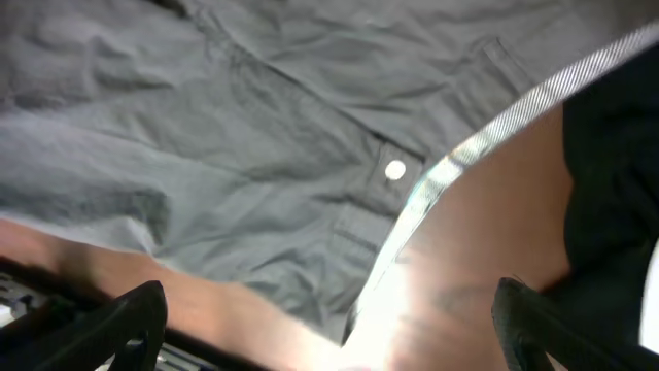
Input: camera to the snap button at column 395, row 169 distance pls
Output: 31 cm
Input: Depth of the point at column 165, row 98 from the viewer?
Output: 37 cm
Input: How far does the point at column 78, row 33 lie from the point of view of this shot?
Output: 39 cm
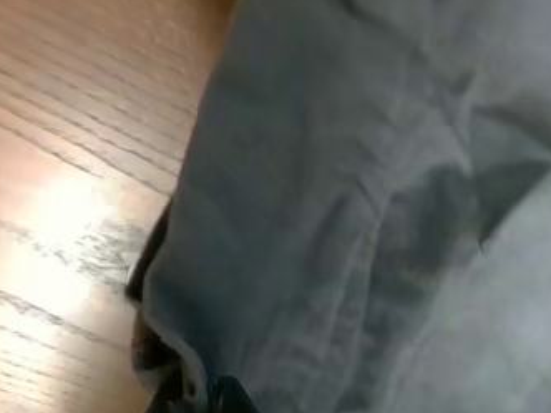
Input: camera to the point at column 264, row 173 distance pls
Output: 23 cm
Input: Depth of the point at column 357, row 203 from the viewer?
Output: 25 cm
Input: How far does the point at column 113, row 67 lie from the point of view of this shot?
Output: 22 cm
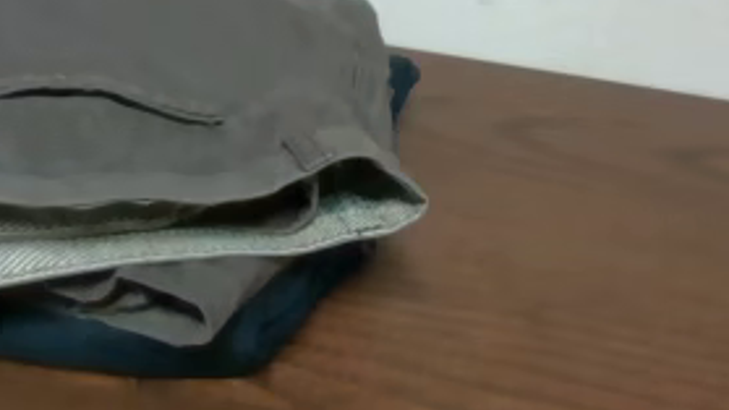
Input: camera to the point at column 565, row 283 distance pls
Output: 40 cm
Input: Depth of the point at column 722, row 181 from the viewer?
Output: 50 cm
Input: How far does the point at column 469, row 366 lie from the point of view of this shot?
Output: 35 cm
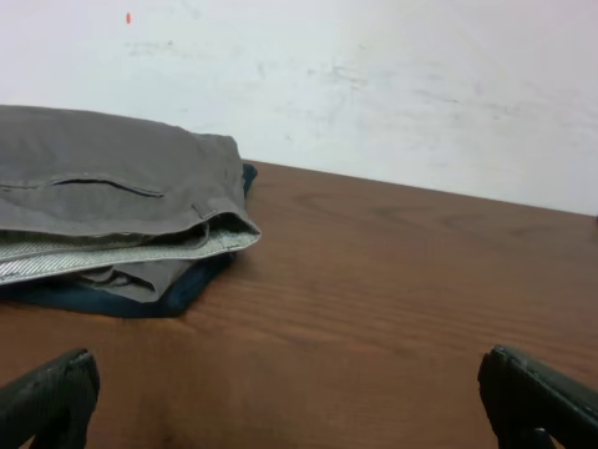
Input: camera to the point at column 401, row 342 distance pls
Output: 35 cm
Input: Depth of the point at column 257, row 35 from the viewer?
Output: 53 cm
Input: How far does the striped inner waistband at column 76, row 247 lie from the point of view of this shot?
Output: 26 cm
